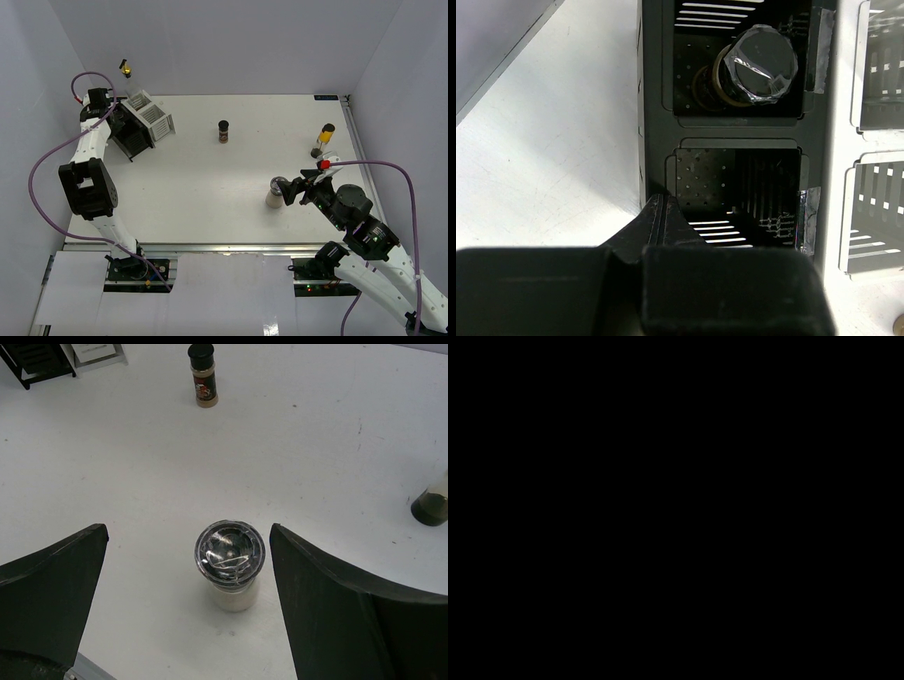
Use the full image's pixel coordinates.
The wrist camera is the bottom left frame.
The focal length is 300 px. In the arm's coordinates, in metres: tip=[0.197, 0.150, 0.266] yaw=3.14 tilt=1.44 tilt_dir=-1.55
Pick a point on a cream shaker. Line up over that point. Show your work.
Cream shaker: at (231, 564)
Spot straight below the gripper: (222, 622)
Gap right in the image: about 0.017 m
Gap up in the image: about 0.027 m
Image right, in the arm's axes = (cos(yaw), sin(yaw)) = (cos(3.14), sin(3.14)) = (-1.000, 0.002)
Image up, in the arm's axes = (-sin(yaw), cos(yaw)) = (-0.002, -1.000)
Move = gap right * image right + gap up * image up = 0.017 * (-1.000, 0.002) + 0.027 * (-0.002, -1.000) = (-0.017, -0.027) m
Target = tip + move = (0.197, 0.150) + (-0.017, -0.027) = (0.180, 0.123) m
Length of the move = sqrt((-0.017)^2 + (-0.027)^2) = 0.032 m
Already lined up (within 0.02 m)? 0.032 >= 0.02, so no
